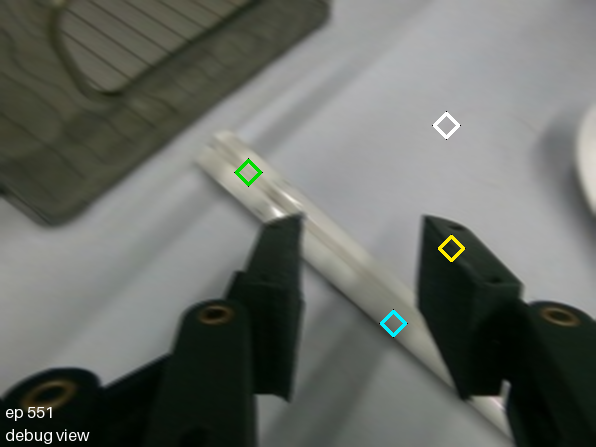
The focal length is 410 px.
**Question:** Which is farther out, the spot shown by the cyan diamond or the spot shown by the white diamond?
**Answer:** the spot shown by the white diamond

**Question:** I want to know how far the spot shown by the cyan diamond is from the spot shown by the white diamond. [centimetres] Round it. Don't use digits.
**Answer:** eight centimetres

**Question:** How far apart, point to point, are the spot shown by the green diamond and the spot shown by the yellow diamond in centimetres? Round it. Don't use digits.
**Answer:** nine centimetres

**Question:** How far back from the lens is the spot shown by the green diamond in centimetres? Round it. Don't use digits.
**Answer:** fifteen centimetres

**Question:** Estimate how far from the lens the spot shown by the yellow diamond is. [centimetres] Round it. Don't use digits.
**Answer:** eight centimetres

